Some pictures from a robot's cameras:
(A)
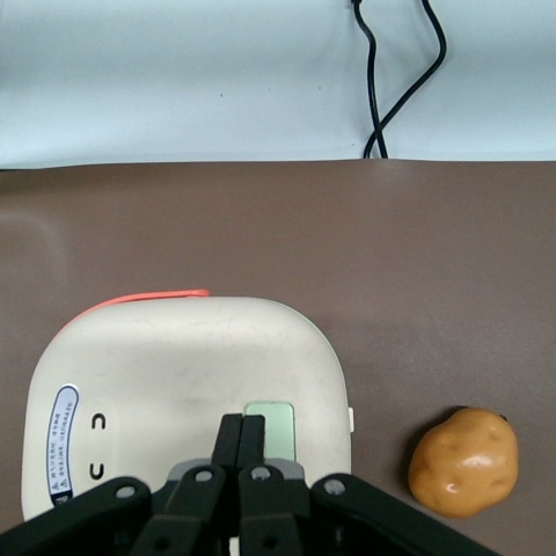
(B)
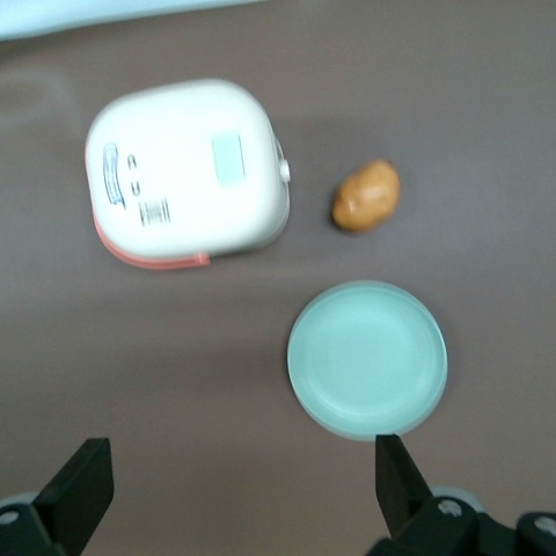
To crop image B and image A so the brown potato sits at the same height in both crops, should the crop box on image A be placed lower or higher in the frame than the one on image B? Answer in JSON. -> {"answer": "lower"}
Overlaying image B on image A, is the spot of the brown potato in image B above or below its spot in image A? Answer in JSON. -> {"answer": "above"}
